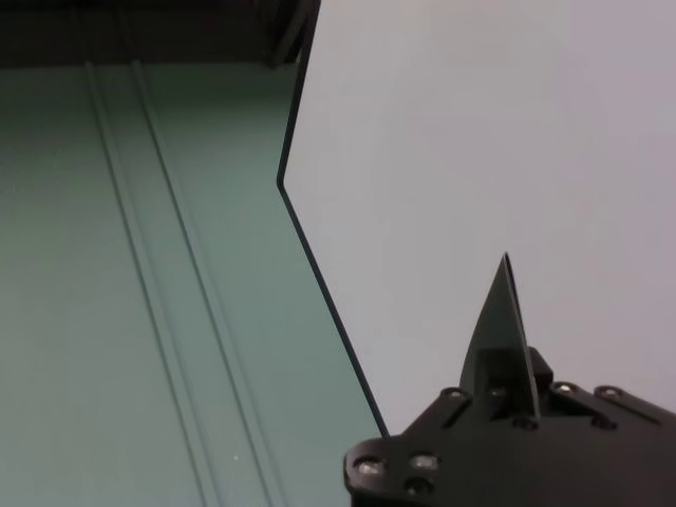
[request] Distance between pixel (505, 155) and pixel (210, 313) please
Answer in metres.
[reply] 1.120 metres
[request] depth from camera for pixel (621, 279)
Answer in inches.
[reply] 12.8 inches
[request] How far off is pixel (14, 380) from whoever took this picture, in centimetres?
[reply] 123.0 centimetres
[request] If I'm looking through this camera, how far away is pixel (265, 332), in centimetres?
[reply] 142.4 centimetres
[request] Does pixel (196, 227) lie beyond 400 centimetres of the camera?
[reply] No
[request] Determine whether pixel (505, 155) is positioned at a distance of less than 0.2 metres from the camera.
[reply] No
